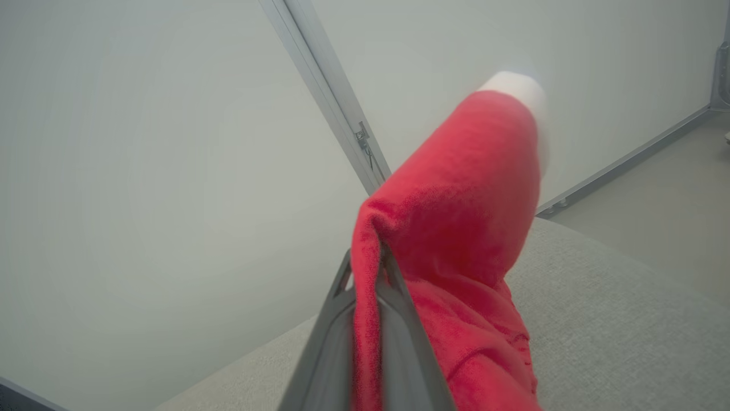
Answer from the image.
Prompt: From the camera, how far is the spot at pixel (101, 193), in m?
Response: I'd say 0.492 metres.

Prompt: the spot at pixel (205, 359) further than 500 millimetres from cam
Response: yes

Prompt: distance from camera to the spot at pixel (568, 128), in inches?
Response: 23.6 inches from the camera.

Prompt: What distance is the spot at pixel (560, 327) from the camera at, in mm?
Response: Estimated at 242 millimetres.

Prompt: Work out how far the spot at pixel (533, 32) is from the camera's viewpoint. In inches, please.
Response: 19.8 inches, roughly.

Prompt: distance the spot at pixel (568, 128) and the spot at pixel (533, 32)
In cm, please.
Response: I'd say 21.7 centimetres.

